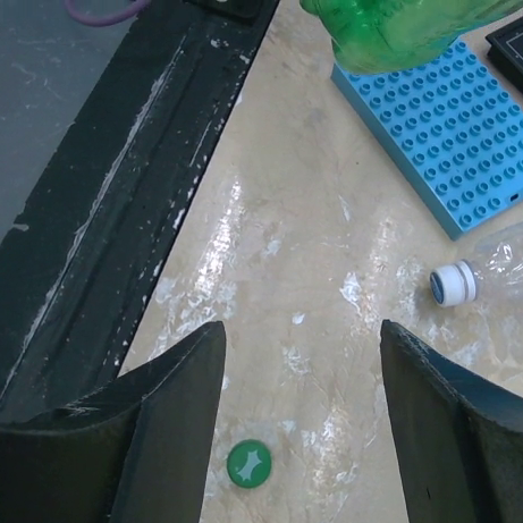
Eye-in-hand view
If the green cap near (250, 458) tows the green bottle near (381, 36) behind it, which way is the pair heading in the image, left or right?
Left
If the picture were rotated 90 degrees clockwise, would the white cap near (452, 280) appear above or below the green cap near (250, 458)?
Below
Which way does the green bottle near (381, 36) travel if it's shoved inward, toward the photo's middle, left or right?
Left
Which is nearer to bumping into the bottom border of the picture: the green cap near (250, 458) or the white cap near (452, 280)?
The green cap
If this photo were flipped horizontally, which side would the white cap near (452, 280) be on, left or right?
Left
